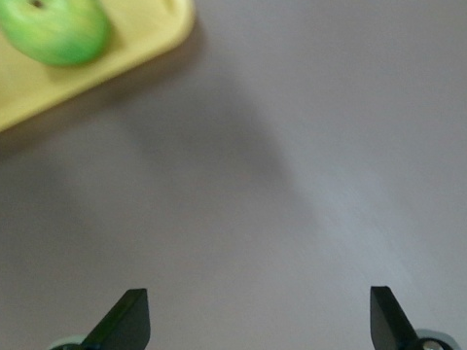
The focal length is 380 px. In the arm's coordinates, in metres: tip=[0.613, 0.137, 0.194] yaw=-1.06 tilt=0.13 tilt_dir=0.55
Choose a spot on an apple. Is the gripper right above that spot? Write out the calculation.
Apple: at (50, 15)
Where the gripper would land: (272, 222)
Error right in the picture ≈ -0.172 m
Error up in the picture ≈ 0.176 m
Picture right, in the arm's axes = (cos(yaw), sin(yaw)) = (cos(-1.06), sin(-1.06)) = (0.489, -0.872)
Picture up, in the arm's axes = (-sin(yaw), cos(yaw)) = (0.872, 0.489)
Move = error right × picture right + error up × picture up = -0.172 × (0.489, -0.872) + 0.176 × (0.872, 0.489) = (0.069, 0.236) m
Goal = tip + move = (0.613, 0.137) + (0.069, 0.236) = (0.682, 0.373) m
Length of the move = √(0.069² + 0.236²) = 0.246 m
Lined up (within 0.02 m)? 0.246 ≥ 0.02, so no
